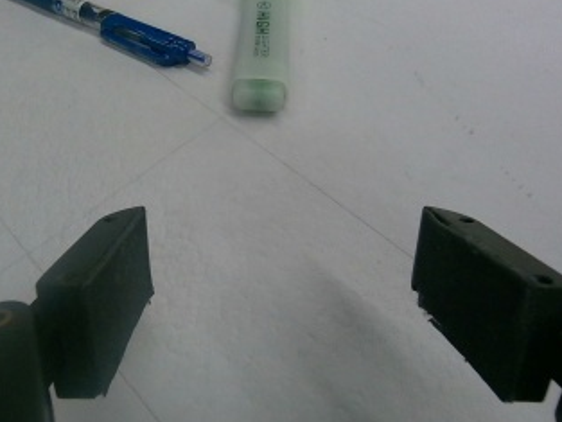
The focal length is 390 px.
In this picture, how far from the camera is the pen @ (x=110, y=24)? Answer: Somewhere near 184 millimetres.
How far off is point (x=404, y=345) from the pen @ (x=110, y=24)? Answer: Best guess: 190 millimetres.
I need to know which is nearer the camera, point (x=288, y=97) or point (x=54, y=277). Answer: It's point (x=54, y=277).
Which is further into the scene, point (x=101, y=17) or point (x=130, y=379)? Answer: The farther one is point (x=101, y=17).
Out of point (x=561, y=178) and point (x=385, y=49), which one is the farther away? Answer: Point (x=385, y=49), I'd say.
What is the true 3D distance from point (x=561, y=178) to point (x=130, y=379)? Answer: About 178 millimetres.
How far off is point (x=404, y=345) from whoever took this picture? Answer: That's 125 millimetres.
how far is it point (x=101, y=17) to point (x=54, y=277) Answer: Somewhere around 170 millimetres.
